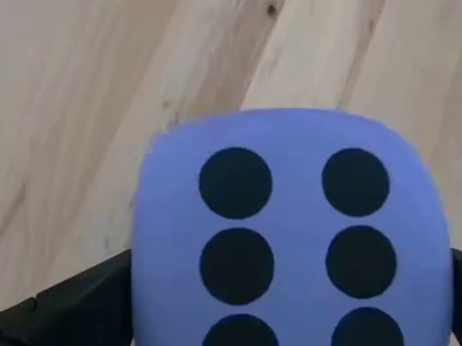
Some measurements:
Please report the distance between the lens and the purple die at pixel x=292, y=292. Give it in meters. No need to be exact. Looks like 0.08 m.
